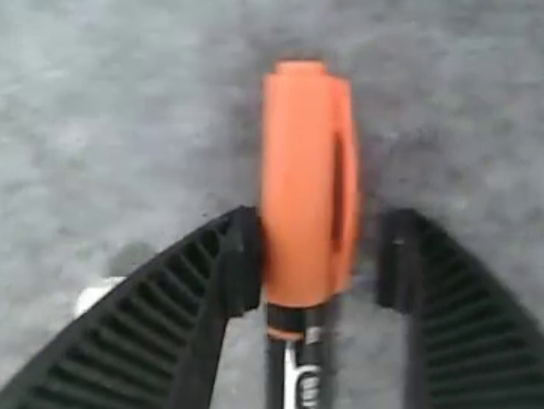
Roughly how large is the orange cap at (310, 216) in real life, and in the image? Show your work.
True size ≈ 4.1 cm
Edge pixels: (310, 62), (310, 305)
Size in pixels = 305 − 62 = 243 px
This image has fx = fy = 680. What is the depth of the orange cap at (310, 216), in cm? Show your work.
Distance from the camera = focal length × true size ÷ size in pixels = 680 × 4.1 ÷ 243 = 11.5 cm
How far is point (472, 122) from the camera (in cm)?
12.3
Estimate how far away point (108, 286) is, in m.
0.125
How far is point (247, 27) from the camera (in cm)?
12.3
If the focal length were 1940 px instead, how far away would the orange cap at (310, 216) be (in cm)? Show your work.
Distance from the camera = focal length × true size ÷ size in pixels = 1940 × 4.1 ÷ 243 = 32.7 cm
